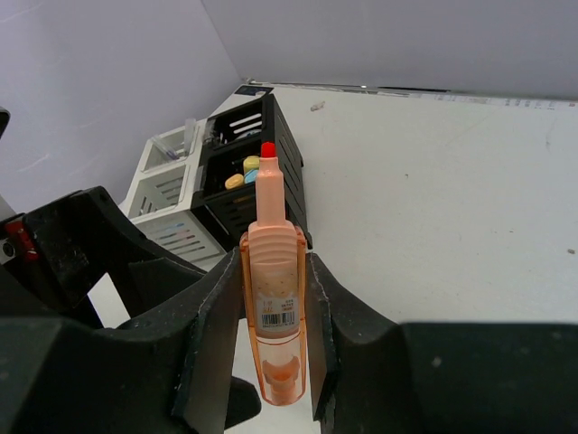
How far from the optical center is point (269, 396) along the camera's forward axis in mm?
157

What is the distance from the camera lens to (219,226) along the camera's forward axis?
0.450 m

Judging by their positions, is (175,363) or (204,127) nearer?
(175,363)

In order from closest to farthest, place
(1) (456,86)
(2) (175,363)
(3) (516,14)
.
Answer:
(2) (175,363), (3) (516,14), (1) (456,86)

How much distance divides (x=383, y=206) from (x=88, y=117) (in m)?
0.577

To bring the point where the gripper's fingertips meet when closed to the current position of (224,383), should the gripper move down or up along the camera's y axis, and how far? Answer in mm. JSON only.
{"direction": "down", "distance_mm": 27}

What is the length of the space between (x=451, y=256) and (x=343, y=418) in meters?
0.378

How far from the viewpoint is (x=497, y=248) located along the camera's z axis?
1.257 ft

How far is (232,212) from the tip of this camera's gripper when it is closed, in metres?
0.284

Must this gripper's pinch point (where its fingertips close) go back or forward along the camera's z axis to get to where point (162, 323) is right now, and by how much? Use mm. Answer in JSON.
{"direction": "back", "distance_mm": 73}

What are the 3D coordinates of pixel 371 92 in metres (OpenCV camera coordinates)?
(0.154, -0.243, 0.661)

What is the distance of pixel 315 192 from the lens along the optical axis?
0.536 metres

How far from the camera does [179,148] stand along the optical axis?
552 millimetres

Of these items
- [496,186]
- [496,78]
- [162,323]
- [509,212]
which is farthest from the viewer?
[496,78]

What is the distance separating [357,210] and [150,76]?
1.768 feet

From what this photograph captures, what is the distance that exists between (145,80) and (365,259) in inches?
23.47

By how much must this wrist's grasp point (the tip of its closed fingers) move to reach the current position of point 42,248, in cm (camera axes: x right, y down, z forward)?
(-11.0, -0.4, 1.6)

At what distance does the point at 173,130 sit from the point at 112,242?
380mm

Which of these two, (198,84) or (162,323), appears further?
(198,84)

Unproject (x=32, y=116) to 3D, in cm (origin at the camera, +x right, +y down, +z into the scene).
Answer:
(-44.6, -18.4, 60.8)

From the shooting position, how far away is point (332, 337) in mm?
65

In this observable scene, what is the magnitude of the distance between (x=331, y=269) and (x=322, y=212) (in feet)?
0.317

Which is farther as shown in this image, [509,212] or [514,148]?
[514,148]

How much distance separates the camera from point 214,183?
1.456 feet

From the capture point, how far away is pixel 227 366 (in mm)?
99

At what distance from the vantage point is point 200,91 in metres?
0.830

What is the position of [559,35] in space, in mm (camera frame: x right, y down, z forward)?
(347, -239, 450)
